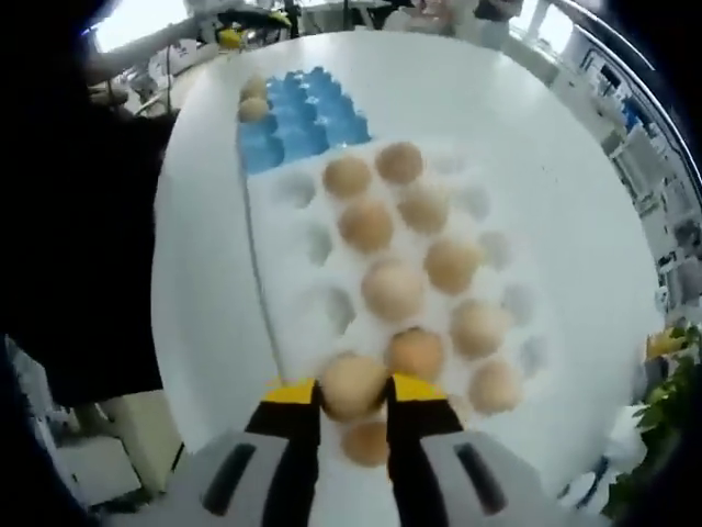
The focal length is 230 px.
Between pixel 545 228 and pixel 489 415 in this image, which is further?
pixel 545 228

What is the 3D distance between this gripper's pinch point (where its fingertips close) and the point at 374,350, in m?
0.03

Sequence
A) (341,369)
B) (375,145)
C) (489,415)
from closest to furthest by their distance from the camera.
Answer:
(341,369), (489,415), (375,145)

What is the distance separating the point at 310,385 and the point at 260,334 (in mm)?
101

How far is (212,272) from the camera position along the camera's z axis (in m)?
0.19

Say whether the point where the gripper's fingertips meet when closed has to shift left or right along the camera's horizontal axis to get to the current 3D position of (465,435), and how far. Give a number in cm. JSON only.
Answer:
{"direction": "right", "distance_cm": 2.6}

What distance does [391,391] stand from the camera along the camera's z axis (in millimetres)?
98

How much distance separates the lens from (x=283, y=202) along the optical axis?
0.610ft

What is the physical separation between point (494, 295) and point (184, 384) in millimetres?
296

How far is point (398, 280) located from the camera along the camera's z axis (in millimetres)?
155

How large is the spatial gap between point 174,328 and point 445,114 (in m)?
0.44

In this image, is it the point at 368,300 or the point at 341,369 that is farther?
the point at 368,300

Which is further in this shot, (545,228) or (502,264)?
(545,228)

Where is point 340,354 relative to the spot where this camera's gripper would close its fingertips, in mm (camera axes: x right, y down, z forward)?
(-20, 2, 24)

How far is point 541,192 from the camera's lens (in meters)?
0.23

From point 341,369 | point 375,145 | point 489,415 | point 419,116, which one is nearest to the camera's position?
point 341,369

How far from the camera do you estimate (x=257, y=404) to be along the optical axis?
0.16 metres

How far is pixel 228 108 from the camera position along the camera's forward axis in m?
0.28

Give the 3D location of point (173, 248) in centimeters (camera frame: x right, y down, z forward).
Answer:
(-20.4, -2.5, 20.2)

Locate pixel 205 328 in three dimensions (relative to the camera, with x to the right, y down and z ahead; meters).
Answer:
(-0.138, 0.054, 0.178)

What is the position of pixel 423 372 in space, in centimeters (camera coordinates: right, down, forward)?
(4.6, 6.7, 13.7)

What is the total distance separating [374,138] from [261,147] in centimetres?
12.0

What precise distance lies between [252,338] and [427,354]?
0.14 m

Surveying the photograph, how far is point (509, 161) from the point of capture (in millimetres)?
242

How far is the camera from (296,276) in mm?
168

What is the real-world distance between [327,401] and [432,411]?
0.159ft

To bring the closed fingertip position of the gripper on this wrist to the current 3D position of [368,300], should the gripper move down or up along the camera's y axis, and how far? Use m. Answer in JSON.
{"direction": "up", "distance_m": 0.035}
